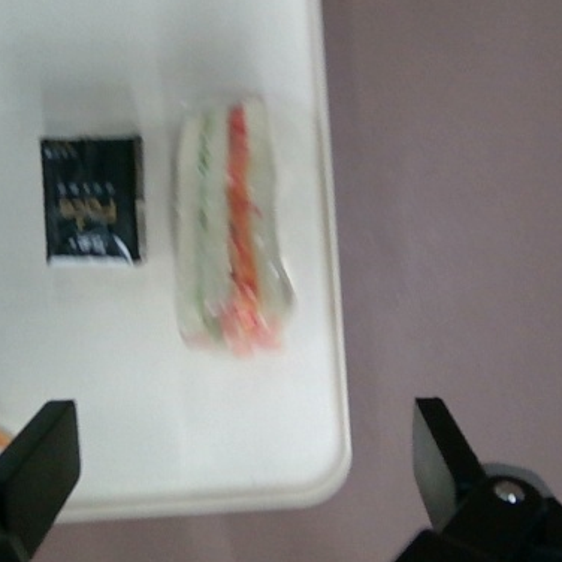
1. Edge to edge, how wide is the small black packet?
5.4 centimeters.
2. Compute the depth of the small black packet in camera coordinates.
32.1 centimeters.
